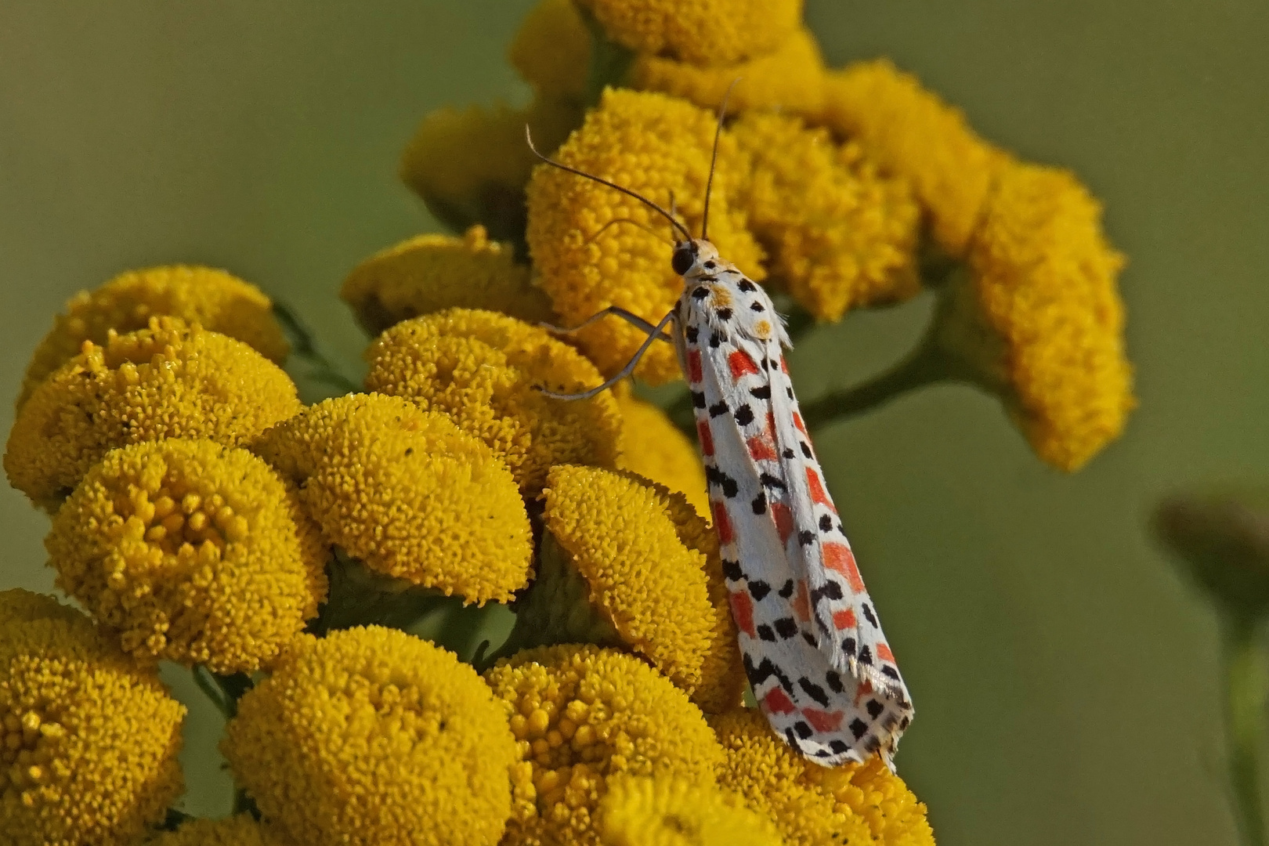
**Question:** Distance of the moth located at (769, 509) from the lens?
**Answer:** 2.1 in, roughly.

**Question:** What's the physical length of the moth located at (769, 509)?
**Answer:** I'd say 0.9 in.

**Question:** What's the real length of the fuzzy yellow floret located at (1056, 311), longest dimension?
**Answer:** I make the fuzzy yellow floret located at (1056, 311) about 0.5 in.

**Question:** How far does the camera sit from the fuzzy yellow floret located at (1056, 311)?
**Answer:** The depth is 2.6 in.

